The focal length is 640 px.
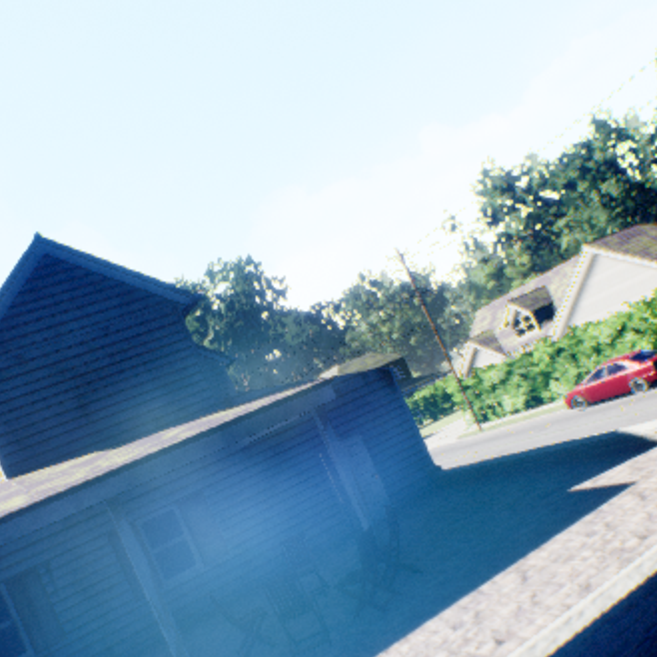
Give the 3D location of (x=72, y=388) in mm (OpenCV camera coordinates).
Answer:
(-5757, 1353, 13801)

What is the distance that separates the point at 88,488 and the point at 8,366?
6135mm

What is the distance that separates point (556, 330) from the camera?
4839cm

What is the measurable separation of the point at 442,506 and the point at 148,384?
7.33 meters

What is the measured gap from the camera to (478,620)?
7.15 meters

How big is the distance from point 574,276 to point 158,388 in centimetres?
3719

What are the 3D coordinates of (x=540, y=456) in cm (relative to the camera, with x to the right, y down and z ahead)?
(458, 289, 1437)

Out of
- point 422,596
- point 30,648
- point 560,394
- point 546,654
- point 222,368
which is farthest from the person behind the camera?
point 560,394

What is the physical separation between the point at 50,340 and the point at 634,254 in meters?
38.0

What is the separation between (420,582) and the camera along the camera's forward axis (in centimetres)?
943

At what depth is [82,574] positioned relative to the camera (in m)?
12.5

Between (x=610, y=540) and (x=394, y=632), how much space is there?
9.55ft

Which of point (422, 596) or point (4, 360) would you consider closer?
point (422, 596)

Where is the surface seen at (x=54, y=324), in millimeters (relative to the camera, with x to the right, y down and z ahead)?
(-6228, -70, 14131)

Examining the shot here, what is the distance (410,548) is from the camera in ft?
38.6

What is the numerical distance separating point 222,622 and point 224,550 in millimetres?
2285

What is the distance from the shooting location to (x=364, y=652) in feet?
24.6

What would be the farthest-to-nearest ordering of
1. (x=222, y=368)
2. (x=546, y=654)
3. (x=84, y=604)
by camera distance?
(x=222, y=368) → (x=84, y=604) → (x=546, y=654)

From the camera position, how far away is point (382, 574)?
10.7m

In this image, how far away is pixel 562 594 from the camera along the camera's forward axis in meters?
6.99

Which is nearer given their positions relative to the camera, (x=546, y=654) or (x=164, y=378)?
(x=546, y=654)

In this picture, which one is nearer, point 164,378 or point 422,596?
point 422,596

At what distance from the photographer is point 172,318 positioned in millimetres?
15545
